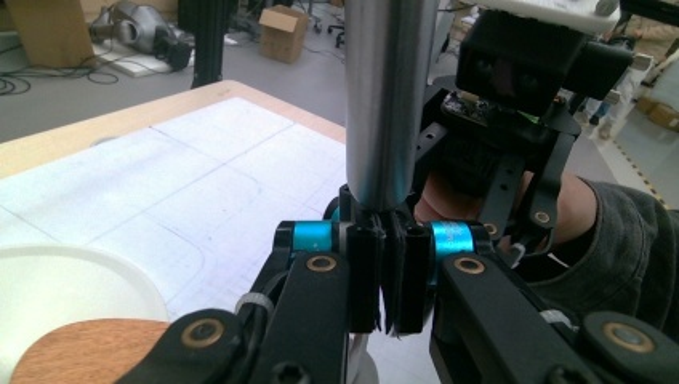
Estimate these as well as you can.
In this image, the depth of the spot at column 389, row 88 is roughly 3.0 inches.
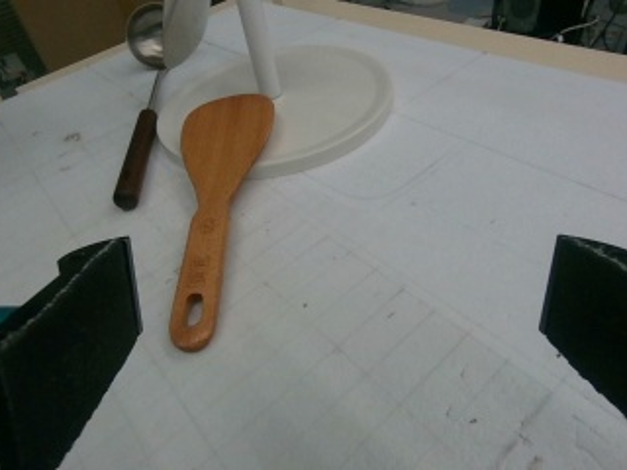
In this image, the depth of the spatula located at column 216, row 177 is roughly 11.4 inches.
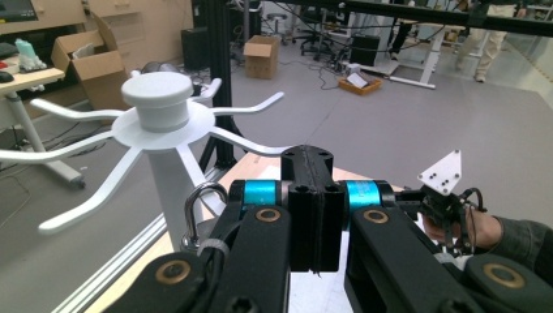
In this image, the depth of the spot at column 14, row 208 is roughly 55.1 inches.
